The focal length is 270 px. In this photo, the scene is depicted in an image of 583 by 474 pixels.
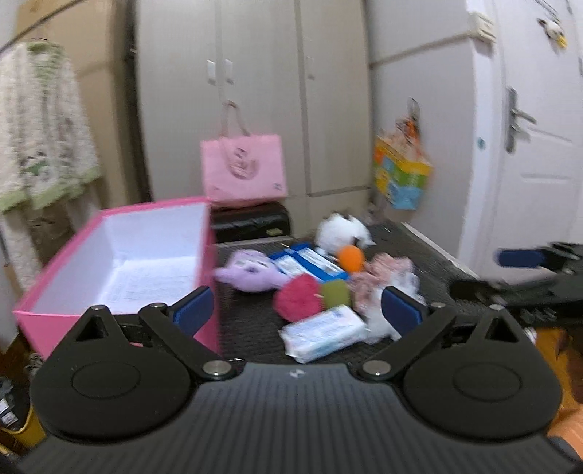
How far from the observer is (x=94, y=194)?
3.394 feet

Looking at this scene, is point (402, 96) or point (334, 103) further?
point (334, 103)

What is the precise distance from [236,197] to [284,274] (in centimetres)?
68.0

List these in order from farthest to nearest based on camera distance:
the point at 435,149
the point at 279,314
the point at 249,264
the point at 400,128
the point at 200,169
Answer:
the point at 200,169, the point at 400,128, the point at 435,149, the point at 249,264, the point at 279,314

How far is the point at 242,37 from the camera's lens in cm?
93.8

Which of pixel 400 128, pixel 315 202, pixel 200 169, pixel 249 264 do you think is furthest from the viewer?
pixel 315 202

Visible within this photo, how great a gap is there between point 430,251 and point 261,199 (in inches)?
28.62

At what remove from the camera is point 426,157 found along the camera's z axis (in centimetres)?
92.6

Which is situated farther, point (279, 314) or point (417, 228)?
point (417, 228)

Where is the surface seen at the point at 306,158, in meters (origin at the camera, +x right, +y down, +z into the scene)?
(0.053, -0.308, 1.231)

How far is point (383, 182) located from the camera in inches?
41.78

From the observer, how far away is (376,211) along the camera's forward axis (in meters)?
1.369

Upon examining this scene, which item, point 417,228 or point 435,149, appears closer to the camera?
point 435,149

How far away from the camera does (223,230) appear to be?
3.244ft

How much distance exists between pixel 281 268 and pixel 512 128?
894 mm

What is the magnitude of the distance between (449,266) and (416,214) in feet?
2.247

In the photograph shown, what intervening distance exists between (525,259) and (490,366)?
228 millimetres

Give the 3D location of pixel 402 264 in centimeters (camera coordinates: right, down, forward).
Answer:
(13.8, 5.1, 33.0)

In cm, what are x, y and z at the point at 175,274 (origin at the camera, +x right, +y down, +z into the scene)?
(-19.9, 8.2, 41.4)

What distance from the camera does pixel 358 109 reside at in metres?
1.221

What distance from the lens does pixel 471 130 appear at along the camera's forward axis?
2.234 feet

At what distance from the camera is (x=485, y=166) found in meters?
0.713

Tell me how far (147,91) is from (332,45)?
0.847m
